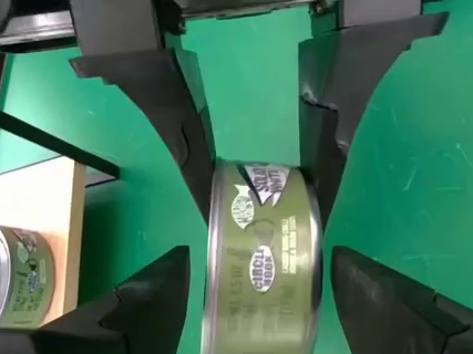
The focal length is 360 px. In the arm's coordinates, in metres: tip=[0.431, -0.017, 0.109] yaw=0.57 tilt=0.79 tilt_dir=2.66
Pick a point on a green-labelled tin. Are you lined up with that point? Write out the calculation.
Green-labelled tin: pixel (263, 289)
Going straight down, the gripper lands at: (261, 265)
Error right in the image: about 0.005 m
Error up in the image: about -0.008 m
Image right, in the arm's axes = (cos(yaw), sin(yaw)) = (cos(0.57), sin(0.57)) = (0.842, 0.540)
Image up, in the arm's axes = (-sin(yaw), cos(yaw)) = (-0.540, 0.842)
Move = error right * image right + error up * image up = 0.005 * (0.842, 0.540) + (-0.008) * (-0.540, 0.842) = (0.009, -0.004) m
Goal = tip + move = (0.431, -0.017) + (0.009, -0.004) = (0.440, -0.021) m
Length of the move = sqrt(0.009^2 + (-0.004)^2) = 0.010 m
Lined up (within 0.02 m)? 0.010 < 0.02, so yes
